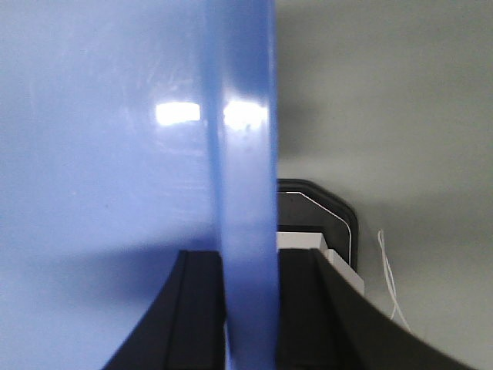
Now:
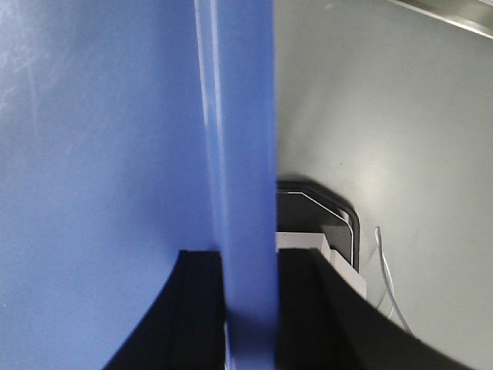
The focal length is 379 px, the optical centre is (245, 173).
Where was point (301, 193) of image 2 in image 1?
[299, 193]
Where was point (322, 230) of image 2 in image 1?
[321, 230]
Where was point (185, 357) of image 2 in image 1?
on the gripper
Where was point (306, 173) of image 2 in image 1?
[307, 171]
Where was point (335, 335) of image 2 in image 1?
on the gripper
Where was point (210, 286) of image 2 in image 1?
on the gripper
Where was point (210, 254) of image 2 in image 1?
on the gripper
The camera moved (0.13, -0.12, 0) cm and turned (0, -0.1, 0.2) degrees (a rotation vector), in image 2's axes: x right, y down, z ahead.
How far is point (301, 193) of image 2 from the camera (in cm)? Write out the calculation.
Same point in image 1: (299, 193)
Lens distortion: small
With the camera's turn undone = (299, 193) rotated by (0, 0.1, -0.2) degrees = (300, 193)
Shift in x = 300 − 301 = -1 px, too small to triangulate
Depth by eye ≈ 110.2 cm
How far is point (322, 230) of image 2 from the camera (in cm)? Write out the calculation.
Same point in image 1: (321, 230)
Lens distortion: small
With the camera's turn undone = (321, 230) rotated by (0, 0.1, -0.2) degrees = (322, 230)
Shift in x = 322 − 322 = 0 px, too small to triangulate
Depth by eye ≈ 104.7 cm
